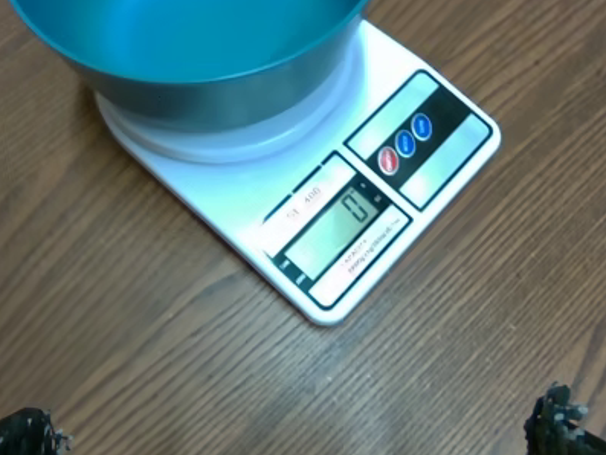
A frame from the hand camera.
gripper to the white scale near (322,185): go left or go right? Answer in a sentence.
To line up with the white scale near (322,185), the gripper must shift right.
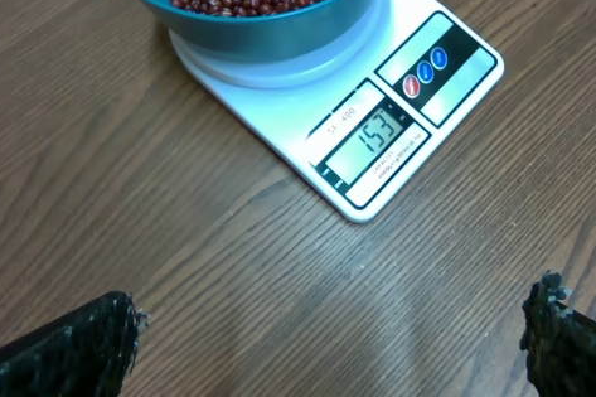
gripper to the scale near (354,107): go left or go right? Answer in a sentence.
To line up with the scale near (354,107), the gripper must shift right.
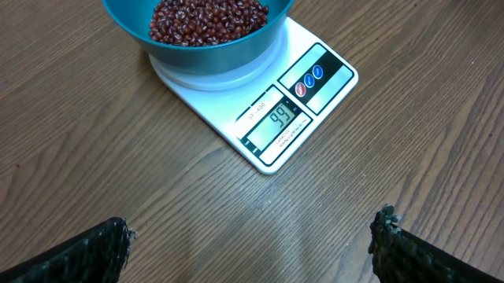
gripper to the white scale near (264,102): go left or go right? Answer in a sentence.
To line up with the white scale near (264,102), the gripper must shift right.
